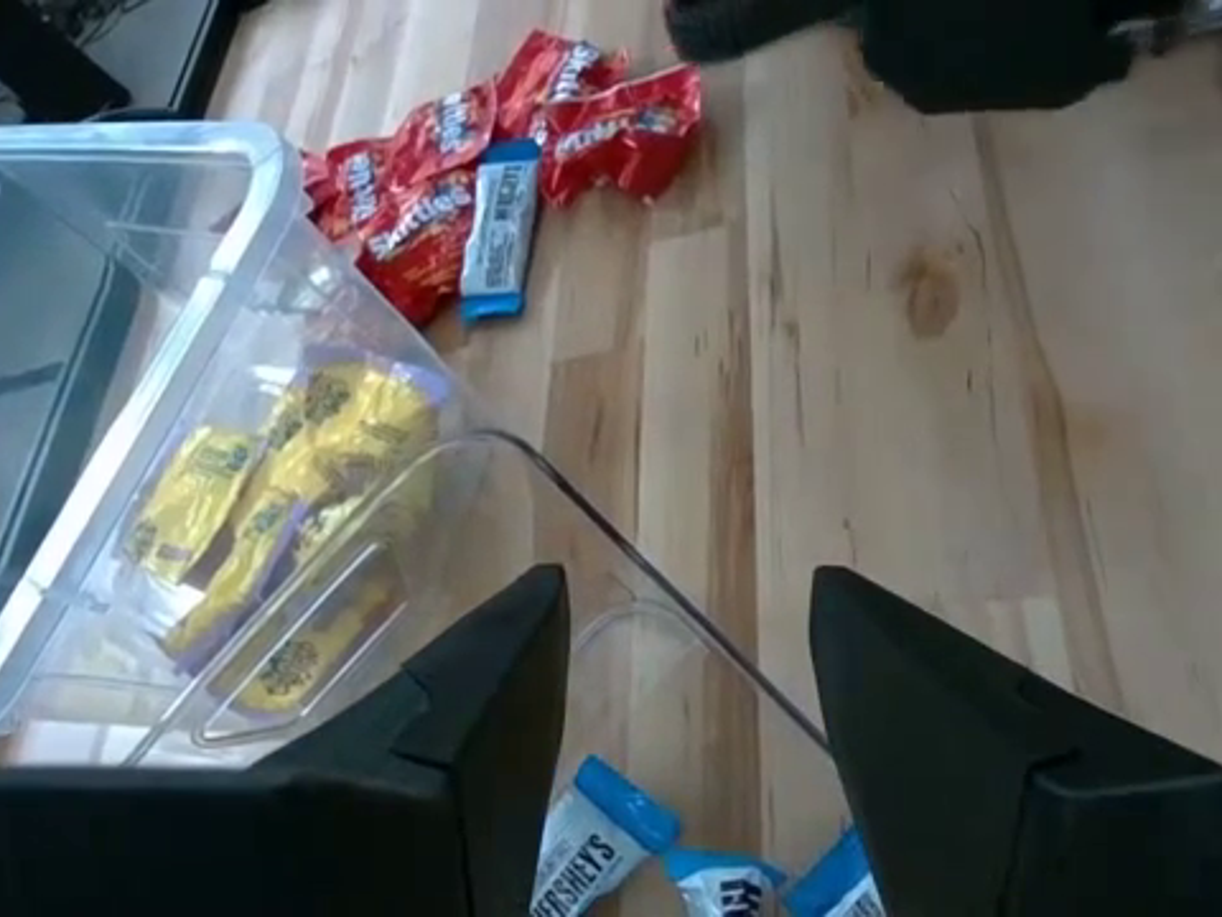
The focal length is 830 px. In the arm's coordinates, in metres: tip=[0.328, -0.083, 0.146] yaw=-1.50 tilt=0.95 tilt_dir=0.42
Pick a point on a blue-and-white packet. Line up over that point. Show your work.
Blue-and-white packet: pixel (609, 826)
Where the gripper would land: (902, 783)
Error right in the picture ≈ -0.084 m
Error up in the picture ≈ -0.009 m
Picture right, in the arm's axes = (cos(yaw), sin(yaw)) = (cos(-1.50), sin(-1.50)) = (0.071, -0.997)
Picture up, in the arm's axes = (-sin(yaw), cos(yaw)) = (0.997, 0.071)
Move = error right · picture right + error up · picture up = -0.084 · (0.071, -0.997) + (-0.009) · (0.997, 0.071) = (-0.015, 0.083) m
New position = tip + move = (0.328, -0.083) + (-0.015, 0.083) = (0.313, 0.000) m
Distance to move = √((-0.015)² + 0.083²) = 0.084 m
Lined up before moving (within 0.02 m)? 0.084 ≥ 0.02, so no
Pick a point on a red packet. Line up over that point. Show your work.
Red packet: pixel (627, 128)
Where the gripper would land: (902, 783)
Error right in the picture ≈ -0.068 m
Error up in the picture ≈ 0.271 m
Picture right, in the arm's axes = (cos(yaw), sin(yaw)) = (cos(-1.50), sin(-1.50)) = (0.071, -0.997)
Picture up, in the arm's axes = (-sin(yaw), cos(yaw)) = (0.997, 0.071)
Move = error right · picture right + error up · picture up = -0.068 · (0.071, -0.997) + 0.271 · (0.997, 0.071) = (0.265, 0.087) m
New position = tip + move = (0.328, -0.083) + (0.265, 0.087) = (0.593, 0.004) m
Distance to move = √(0.265² + 0.087²) = 0.279 m
Lined up before moving (within 0.02 m)? 0.279 ≥ 0.02, so no
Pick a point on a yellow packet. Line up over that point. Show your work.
Yellow packet: pixel (174, 526)
Where the gripper would land: (902, 783)
Error right in the picture ≈ -0.322 m
Error up in the picture ≈ 0.137 m
Picture right, in the arm's axes = (cos(yaw), sin(yaw)) = (cos(-1.50), sin(-1.50)) = (0.071, -0.997)
Picture up, in the arm's axes = (-sin(yaw), cos(yaw)) = (0.997, 0.071)
Move = error right · picture right + error up · picture up = -0.322 · (0.071, -0.997) + 0.137 · (0.997, 0.071) = (0.114, 0.331) m
New position = tip + move = (0.328, -0.083) + (0.114, 0.331) = (0.442, 0.248) m
Distance to move = √(0.114² + 0.331²) = 0.350 m
Lined up before moving (within 0.02 m)? 0.350 ≥ 0.02, so no
